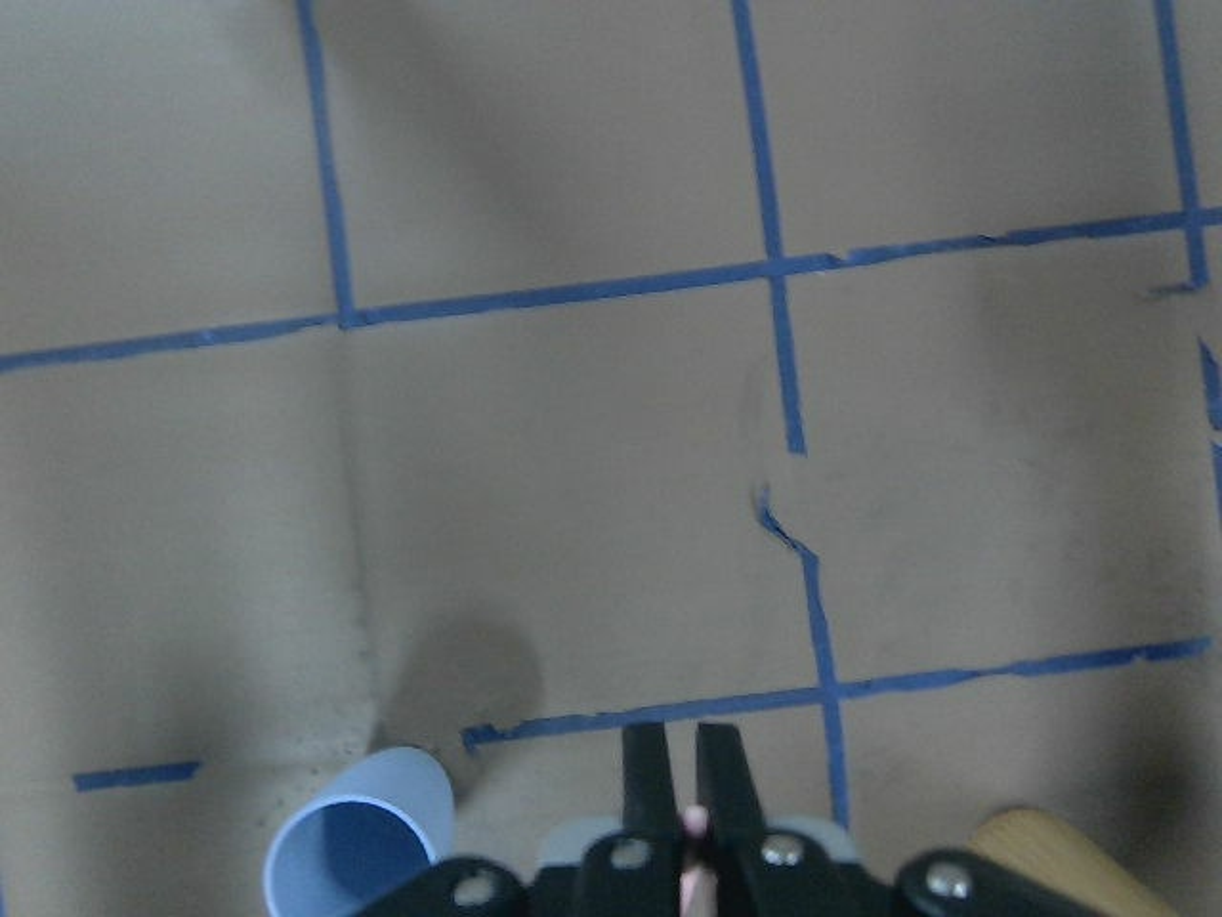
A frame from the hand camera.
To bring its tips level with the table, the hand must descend 33.4 cm.
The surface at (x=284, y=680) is 0.0 cm above the table.
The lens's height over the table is 49.3 cm.
